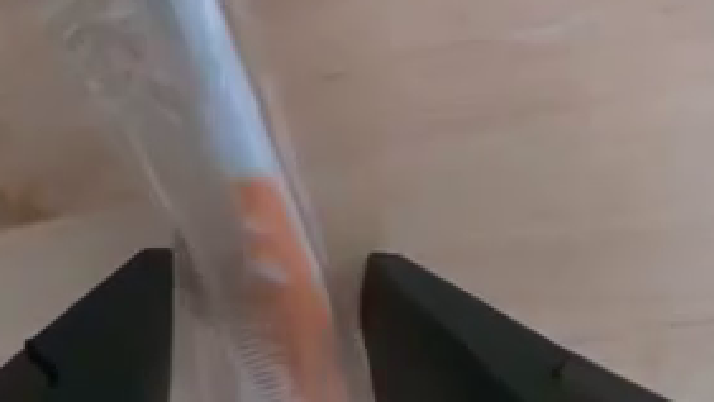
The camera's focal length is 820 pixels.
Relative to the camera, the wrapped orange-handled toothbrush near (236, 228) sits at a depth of 0.107 metres.
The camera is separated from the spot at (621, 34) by 0.114 metres.
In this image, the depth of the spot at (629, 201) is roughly 0.120 metres.
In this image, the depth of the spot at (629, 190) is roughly 0.119 metres.
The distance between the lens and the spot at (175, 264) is 0.109 metres.
